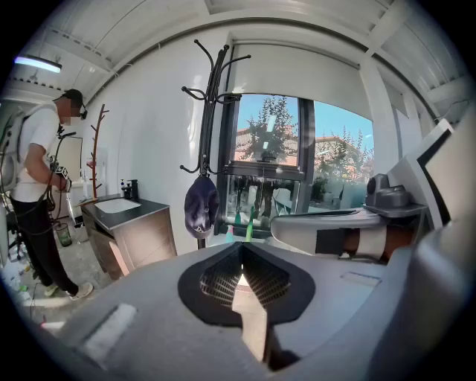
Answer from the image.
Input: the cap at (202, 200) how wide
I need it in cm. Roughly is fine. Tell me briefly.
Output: Probably around 12cm.
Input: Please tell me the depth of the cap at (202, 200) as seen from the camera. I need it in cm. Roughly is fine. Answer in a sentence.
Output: It's roughly 34cm from the lens.
